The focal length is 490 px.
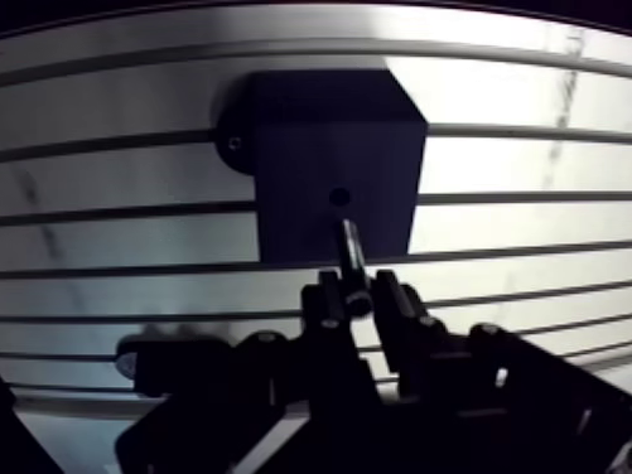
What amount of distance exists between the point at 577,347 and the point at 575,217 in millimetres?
186

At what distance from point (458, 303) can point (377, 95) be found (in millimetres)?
217

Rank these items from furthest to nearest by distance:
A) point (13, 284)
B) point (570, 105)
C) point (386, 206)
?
1. point (13, 284)
2. point (570, 105)
3. point (386, 206)

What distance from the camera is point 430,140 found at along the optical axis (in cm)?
28.2

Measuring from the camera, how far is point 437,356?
11.7 centimetres

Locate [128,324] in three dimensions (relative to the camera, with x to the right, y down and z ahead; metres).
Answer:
(-0.146, 0.069, 0.354)

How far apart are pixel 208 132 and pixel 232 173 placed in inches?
1.12

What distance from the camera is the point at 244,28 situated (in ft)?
0.751

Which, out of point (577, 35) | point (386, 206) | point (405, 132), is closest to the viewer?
point (405, 132)

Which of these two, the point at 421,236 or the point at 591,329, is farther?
the point at 591,329

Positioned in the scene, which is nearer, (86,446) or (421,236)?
(421,236)

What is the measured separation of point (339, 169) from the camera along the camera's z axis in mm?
207

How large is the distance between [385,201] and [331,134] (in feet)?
0.140

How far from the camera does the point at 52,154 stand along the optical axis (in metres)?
0.260

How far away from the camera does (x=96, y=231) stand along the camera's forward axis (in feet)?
0.972

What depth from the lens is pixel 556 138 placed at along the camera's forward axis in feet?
0.951

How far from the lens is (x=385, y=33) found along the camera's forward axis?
238 mm

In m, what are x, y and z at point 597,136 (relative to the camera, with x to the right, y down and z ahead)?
(0.199, -0.070, 0.294)

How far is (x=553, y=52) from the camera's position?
25.0 centimetres

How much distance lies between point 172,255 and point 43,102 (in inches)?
5.22

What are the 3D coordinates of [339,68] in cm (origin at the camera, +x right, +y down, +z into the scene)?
(1.4, -9.0, 24.7)

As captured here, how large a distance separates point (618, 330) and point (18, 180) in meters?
0.562

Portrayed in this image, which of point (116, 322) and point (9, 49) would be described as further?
point (116, 322)
